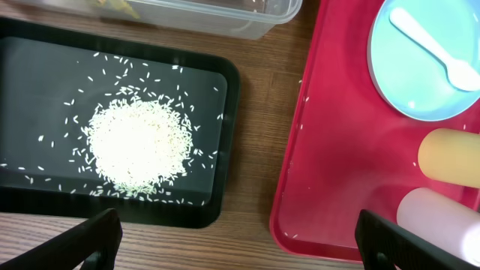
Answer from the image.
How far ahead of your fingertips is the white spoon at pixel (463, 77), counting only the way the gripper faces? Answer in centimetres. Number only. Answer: 25.6
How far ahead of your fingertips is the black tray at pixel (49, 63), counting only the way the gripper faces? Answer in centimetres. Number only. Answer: 19.9
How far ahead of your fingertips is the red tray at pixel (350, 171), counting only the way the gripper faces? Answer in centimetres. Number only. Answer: 20.3
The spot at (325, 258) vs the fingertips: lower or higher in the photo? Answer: lower
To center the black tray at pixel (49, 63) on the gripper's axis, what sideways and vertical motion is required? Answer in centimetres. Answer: left 20.8, up 2.8
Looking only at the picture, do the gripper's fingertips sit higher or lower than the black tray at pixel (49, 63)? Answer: lower
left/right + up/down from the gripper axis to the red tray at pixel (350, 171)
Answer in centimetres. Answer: right 14.9, down 11.5
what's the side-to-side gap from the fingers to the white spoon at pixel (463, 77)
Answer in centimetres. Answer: right 30.1
